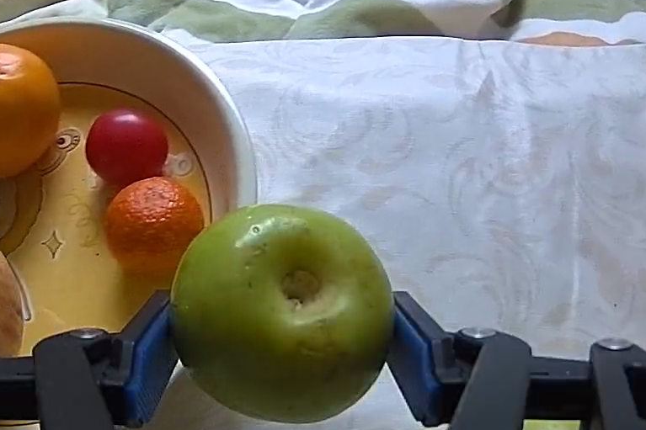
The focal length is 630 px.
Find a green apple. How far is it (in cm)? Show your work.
Position in the image: (283, 311)
Edge pixels: (171, 314), (394, 314)
Span in pixels = 394 - 171 = 223 px
True span ≈ 4.3 cm
Distance from the camera = focal length · true span / span in pixels = 630 · 4.3 / 223 = 12.1 cm
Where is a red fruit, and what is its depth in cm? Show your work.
Position in the image: (127, 145)
Edge pixels: (87, 159), (166, 133)
Span in pixels = √((166 - 87)² + (159 - 133)²) = 83 px
True span ≈ 3.2 cm
Distance from the camera = focal length · true span / span in pixels = 630 · 3.2 / 83 = 24.3 cm
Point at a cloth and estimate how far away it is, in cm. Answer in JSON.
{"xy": [565, 177], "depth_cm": 24.3}
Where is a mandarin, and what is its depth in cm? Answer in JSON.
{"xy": [154, 225], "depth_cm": 20.6}
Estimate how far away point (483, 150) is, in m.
0.253
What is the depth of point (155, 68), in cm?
26.0
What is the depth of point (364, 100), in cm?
27.2
